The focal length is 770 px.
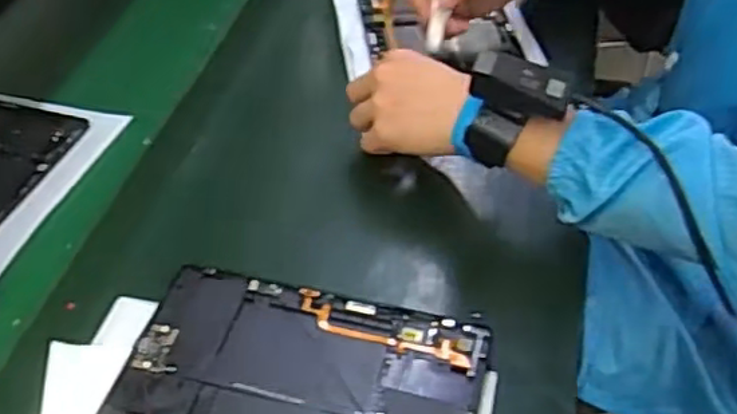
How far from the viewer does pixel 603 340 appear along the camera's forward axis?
2.562 ft

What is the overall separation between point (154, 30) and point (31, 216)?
32.1cm

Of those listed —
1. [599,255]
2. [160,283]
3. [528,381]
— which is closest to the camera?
[528,381]

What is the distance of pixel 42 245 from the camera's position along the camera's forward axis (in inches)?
24.55

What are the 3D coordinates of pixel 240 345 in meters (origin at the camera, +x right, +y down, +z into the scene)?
(-0.091, 0.097, 0.530)

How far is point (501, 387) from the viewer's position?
1.684 feet

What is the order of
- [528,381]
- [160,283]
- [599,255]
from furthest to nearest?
1. [599,255]
2. [160,283]
3. [528,381]

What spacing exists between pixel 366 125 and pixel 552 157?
0.540 ft

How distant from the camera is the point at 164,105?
0.76 meters

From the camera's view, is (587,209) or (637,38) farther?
(637,38)

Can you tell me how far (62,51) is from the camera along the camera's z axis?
36.86 inches

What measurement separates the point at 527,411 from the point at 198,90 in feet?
1.51

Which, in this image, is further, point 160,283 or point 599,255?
point 599,255

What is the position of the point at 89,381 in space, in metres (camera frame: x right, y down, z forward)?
(-0.188, 0.117, 0.497)

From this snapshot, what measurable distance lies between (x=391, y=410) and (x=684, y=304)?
0.41m

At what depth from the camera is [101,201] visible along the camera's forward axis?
2.160ft

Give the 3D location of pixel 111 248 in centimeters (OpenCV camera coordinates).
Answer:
(-21.1, 3.5, 61.8)

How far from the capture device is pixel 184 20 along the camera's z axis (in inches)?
35.12

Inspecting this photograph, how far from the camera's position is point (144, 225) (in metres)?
0.64

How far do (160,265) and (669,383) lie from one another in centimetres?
52.2

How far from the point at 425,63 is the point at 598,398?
1.302ft

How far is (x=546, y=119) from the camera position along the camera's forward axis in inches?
22.38
